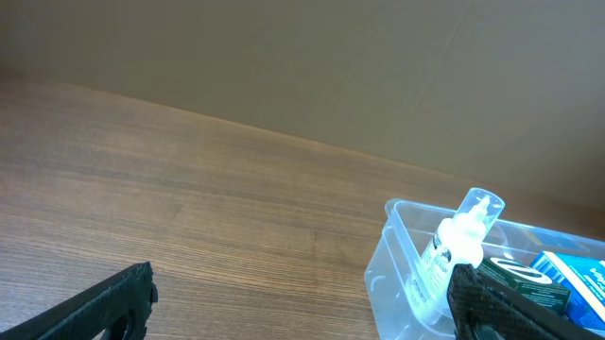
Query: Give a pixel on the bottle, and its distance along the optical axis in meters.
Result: (x=457, y=243), 0.267 m
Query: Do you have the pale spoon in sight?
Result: no
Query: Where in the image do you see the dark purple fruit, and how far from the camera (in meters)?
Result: I can't tell, because I don't see any dark purple fruit.
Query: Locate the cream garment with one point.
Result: No cream garment in view, so I can't say.
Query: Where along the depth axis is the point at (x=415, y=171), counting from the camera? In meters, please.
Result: 0.645 m
